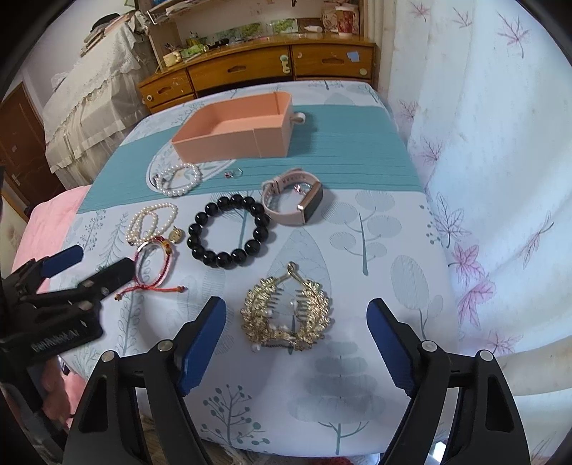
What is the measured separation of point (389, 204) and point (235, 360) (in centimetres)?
21.9

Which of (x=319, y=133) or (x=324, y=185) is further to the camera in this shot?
(x=319, y=133)

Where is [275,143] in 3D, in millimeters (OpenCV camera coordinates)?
(-25, -131, 257)

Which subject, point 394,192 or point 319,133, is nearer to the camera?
point 394,192

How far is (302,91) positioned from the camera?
39.9 centimetres

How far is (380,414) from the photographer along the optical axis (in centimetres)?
12.8

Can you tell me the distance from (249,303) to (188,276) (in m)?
0.076

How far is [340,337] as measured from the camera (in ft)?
0.542

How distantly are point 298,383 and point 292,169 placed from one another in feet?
0.710

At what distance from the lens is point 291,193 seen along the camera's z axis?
244 mm

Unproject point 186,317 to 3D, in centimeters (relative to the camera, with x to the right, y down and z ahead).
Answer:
(-10.5, 6.9, 18.5)

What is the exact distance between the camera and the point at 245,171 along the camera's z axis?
0.273 m

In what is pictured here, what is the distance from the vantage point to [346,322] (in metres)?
0.170

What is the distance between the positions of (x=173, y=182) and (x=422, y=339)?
364 millimetres

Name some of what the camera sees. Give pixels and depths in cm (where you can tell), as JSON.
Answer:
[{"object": "curtain", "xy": [501, 179]}, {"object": "red bracelet", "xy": [153, 265]}, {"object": "watch", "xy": [292, 200]}, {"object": "box", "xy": [235, 132], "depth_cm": 24.5}, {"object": "black beads", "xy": [229, 231], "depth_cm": 22.8}, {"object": "gold comb", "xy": [286, 314], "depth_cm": 17.9}]

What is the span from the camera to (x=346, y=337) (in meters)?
0.164

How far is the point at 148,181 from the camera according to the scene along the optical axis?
11.85 inches

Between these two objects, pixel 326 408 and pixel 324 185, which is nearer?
pixel 326 408
